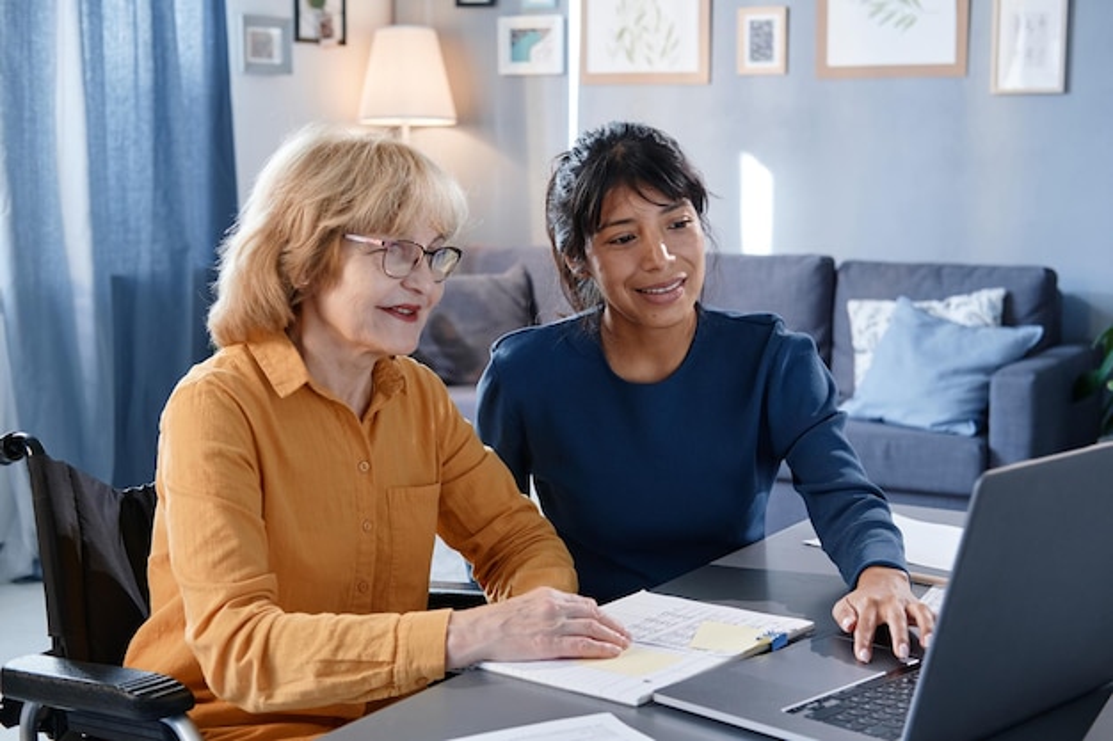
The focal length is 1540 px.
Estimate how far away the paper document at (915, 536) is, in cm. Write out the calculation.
Opposite edges: (804, 540), (952, 568)
Actual span ≈ 20.0 cm
Span in the image = √((952 - 804)² + (568 - 540)²) = 151 px
Distance = focal length × actual span / span in the image = 1540 × 20.0 / 151 = 204.0 cm
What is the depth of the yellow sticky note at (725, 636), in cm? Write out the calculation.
Opposite edges: (694, 633), (768, 642)
Actual span ≈ 7.8 cm
Span in the image = √((768 - 694)² + (642 - 633)²) = 75 px
Distance = focal length × actual span / span in the image = 1540 × 7.8 / 75 = 160.2 cm
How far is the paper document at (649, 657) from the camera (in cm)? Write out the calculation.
Opposite edges: (480, 667), (812, 623)
Actual span ≈ 34.4 cm
Span in the image = √((812 - 480)² + (667 - 623)²) = 335 px
Distance = focal length × actual span / span in the image = 1540 × 34.4 / 335 = 158.1 cm
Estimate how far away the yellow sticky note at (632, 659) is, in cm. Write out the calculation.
Opposite edges: (587, 661), (679, 661)
Actual span ≈ 9.2 cm
Span in the image = 679 - 587 = 92 px
Distance = focal length × actual span / span in the image = 1540 × 9.2 / 92 = 154.0 cm
